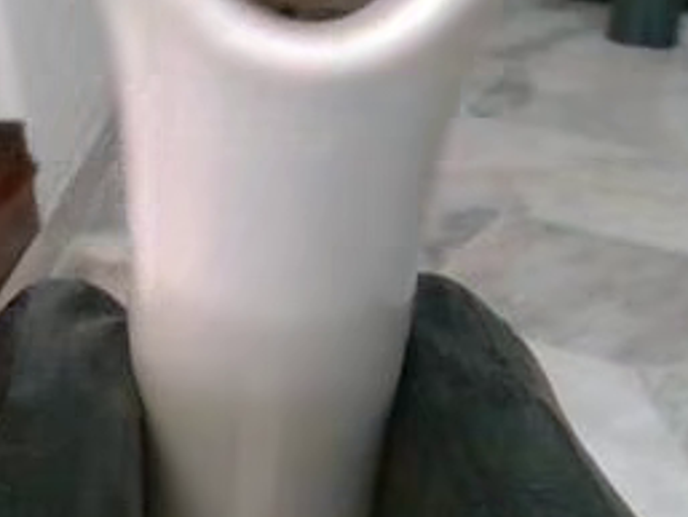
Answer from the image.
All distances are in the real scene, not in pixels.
<question>what is distance between point 311,478 and point 317,231
A rough figure will do. Don't use digits.</question>
<answer>one inch</answer>
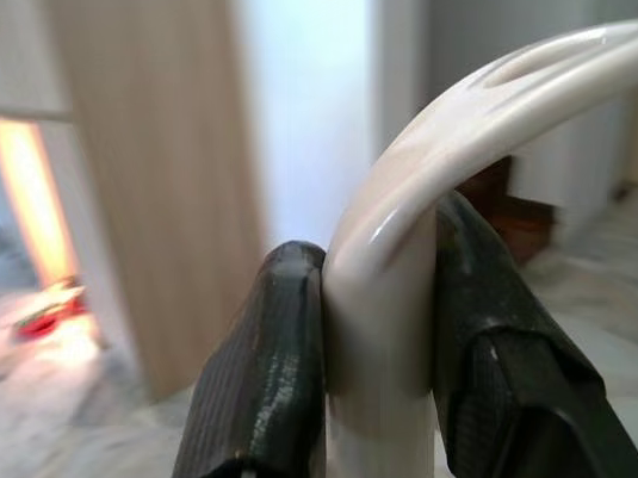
<question>what is distance between point 392,81 and point 376,384
A rough figure will do. Don't use digits.</question>
<answer>thirty-seven inches</answer>
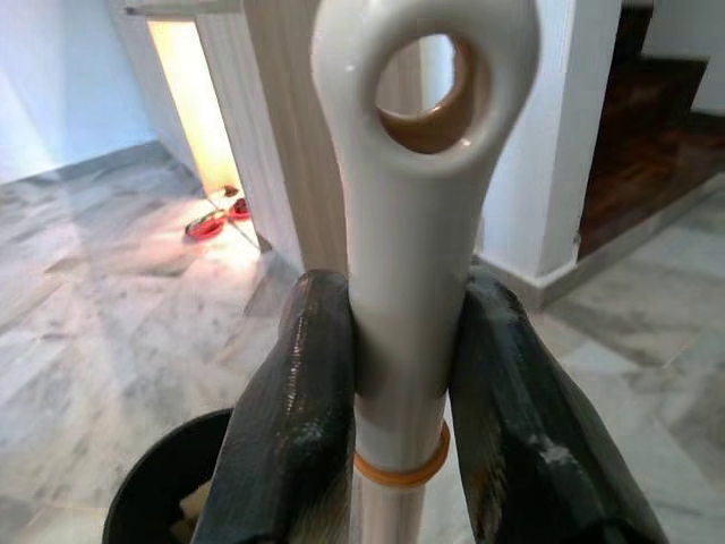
<question>what is distance between point 571,266 and point 670,482
A rough figure will do. Don't use digits.</question>
<answer>twenty-one inches</answer>
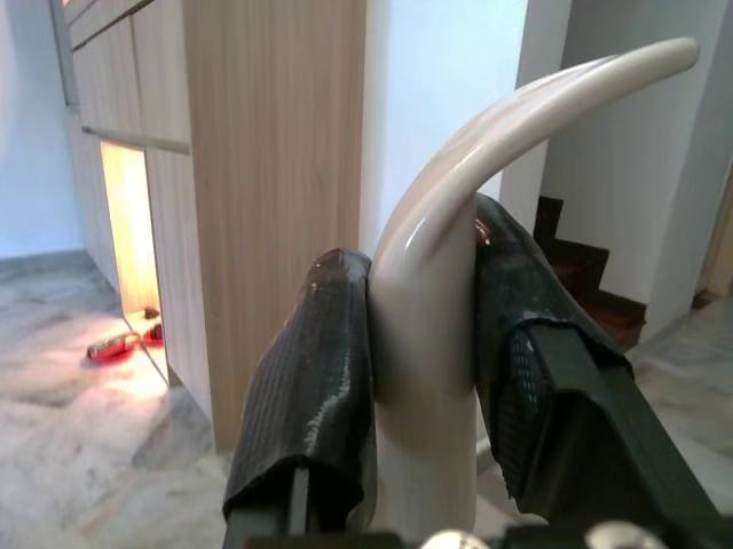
<question>what is distance between point 544,47 and point 463,285
A rough figure will do. Don't use digits.</question>
<answer>thirty-six inches</answer>
